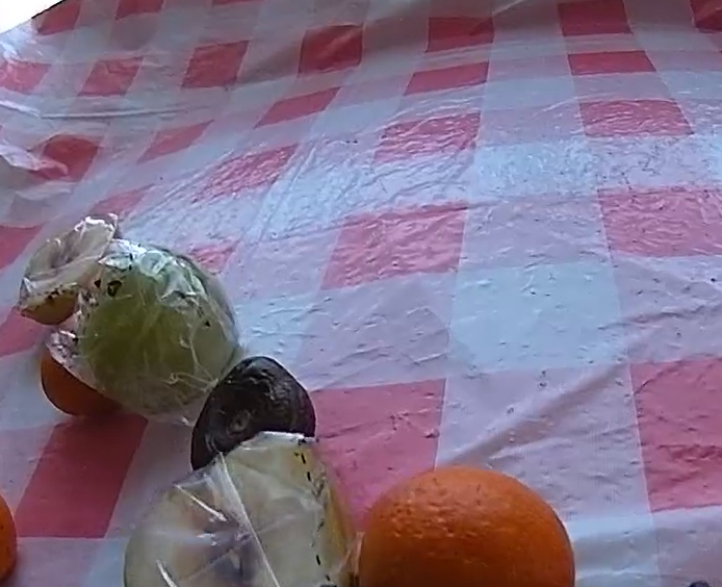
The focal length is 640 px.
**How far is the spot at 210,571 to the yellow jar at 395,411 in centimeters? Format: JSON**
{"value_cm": null}

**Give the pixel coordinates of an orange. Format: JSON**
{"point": [465, 572]}

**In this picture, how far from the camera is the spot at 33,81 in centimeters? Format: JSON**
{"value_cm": 58.9}

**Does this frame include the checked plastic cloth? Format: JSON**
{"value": true}

